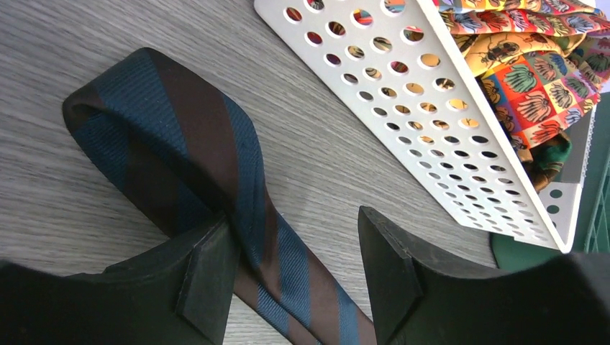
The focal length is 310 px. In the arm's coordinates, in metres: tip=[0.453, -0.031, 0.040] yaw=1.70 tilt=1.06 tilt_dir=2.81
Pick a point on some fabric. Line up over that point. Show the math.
Fabric: pixel (164, 133)
Where the gripper would land: (277, 209)
Error right in the image ≈ -0.060 m
Error up in the image ≈ 0.032 m
Image right, in the arm's axes = (cos(yaw), sin(yaw)) = (cos(1.70), sin(1.70)) = (-0.129, 0.992)
Image up, in the arm's axes = (-sin(yaw), cos(yaw)) = (-0.992, -0.129)
Move = error right × image right + error up × image up = -0.060 × (-0.129, 0.992) + 0.032 × (-0.992, -0.129) = (-0.024, -0.064) m
Goal = tip + move = (0.453, -0.031) + (-0.024, -0.064) = (0.429, -0.095) m
Distance to move = √((-0.024)² + (-0.064)²) = 0.068 m
Already lined up (within 0.02 m)? 0.068 ≥ 0.02, so no
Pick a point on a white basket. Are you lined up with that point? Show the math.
White basket: pixel (488, 197)
Where the gripper would land: (277, 209)
Error right in the image ≈ 0.146 m
Error up in the image ≈ 0.003 m
Image right, in the arm's axes = (cos(yaw), sin(yaw)) = (cos(1.70), sin(1.70)) = (-0.129, 0.992)
Image up, in the arm's axes = (-sin(yaw), cos(yaw)) = (-0.992, -0.129)
Move = error right × image right + error up × image up = 0.146 × (-0.129, 0.992) + 0.003 × (-0.992, -0.129) = (-0.022, 0.144) m
Goal = tip + move = (0.453, -0.031) + (-0.022, 0.144) = (0.431, 0.113) m
Distance to move = √((-0.022)² + 0.144²) = 0.146 m
Lined up (within 0.02 m)? 0.146 ≥ 0.02, so no
